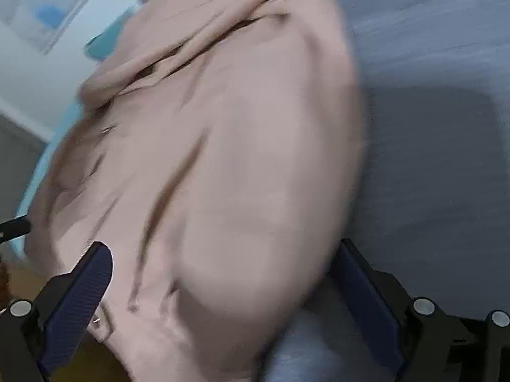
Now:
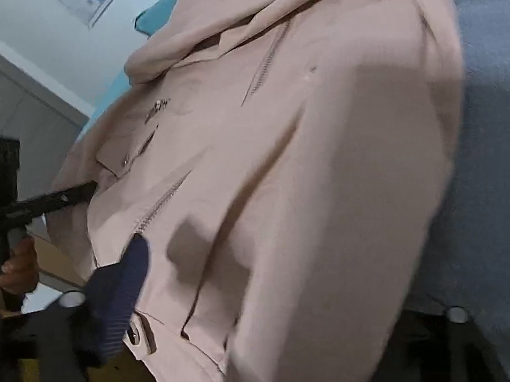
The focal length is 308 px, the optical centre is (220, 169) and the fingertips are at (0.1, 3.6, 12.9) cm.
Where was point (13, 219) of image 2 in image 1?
out of view
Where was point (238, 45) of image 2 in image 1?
[170, 73]
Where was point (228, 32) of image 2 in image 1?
[162, 61]
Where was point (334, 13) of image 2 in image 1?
[243, 43]
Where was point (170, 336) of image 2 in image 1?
[122, 314]
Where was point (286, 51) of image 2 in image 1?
[206, 78]
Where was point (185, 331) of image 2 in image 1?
[133, 305]
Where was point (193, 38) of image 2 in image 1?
[135, 67]
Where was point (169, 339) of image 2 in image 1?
[122, 316]
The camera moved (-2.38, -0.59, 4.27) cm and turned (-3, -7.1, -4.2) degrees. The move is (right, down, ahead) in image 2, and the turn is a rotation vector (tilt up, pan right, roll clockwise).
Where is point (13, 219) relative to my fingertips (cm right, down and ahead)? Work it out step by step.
Match in image 1: out of view, so can't triangulate
Estimated depth ≈ 26.8 cm
Right of the camera ≈ -21.8 cm
Down from the camera ≈ 5.4 cm
Offset = (right, down, depth) - fingertips = (-21.8, 5.4, 26.8) - (0.1, 3.6, 12.9) = (-21.9, 1.8, 13.9) cm
Would closing now pinch that exact spot? no
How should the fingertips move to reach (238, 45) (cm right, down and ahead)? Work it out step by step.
Match in image 1: (170, 73)
Lens distortion: too large to triangulate
Estimated depth ≈ 26.9 cm
Right of the camera ≈ 1.7 cm
Down from the camera ≈ -11.4 cm
Offset = (right, down, depth) - fingertips = (1.7, -11.4, 26.9) - (0.1, 3.6, 12.9) = (1.6, -15.0, 14.0) cm
Would closing now pinch that exact spot? no
